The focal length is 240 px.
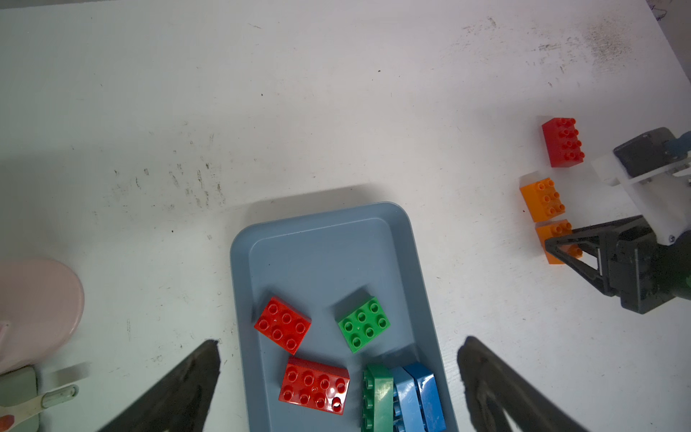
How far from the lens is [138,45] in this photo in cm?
29.9

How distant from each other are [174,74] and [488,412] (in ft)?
1.318

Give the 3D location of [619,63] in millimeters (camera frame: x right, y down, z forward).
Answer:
(479, -240, 416)

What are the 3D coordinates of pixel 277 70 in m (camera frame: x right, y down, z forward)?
(-0.085, -0.175, 0.319)

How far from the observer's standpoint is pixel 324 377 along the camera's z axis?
233mm

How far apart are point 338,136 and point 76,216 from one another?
0.295 metres

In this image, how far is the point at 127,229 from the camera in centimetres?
25.7

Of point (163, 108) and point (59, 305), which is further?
point (163, 108)

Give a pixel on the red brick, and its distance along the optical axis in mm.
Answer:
(562,142), 342 mm

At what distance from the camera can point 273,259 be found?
0.888 ft

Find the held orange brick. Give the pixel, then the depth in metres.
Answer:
(553, 233), 0.315 metres

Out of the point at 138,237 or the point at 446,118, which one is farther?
the point at 446,118

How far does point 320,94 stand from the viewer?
1.055ft

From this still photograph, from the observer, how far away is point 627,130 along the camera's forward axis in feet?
1.271

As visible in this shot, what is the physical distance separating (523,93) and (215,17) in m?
0.456

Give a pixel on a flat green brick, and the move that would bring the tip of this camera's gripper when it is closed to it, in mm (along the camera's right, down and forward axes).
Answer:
(364, 323), offset (23, 57, 156)

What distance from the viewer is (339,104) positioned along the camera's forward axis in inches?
12.71

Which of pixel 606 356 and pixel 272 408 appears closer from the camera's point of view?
pixel 272 408

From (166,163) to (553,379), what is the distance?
20.36 inches

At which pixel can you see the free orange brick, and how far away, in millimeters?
(542, 198), 314 millimeters

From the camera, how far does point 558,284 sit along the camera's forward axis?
31.7 cm
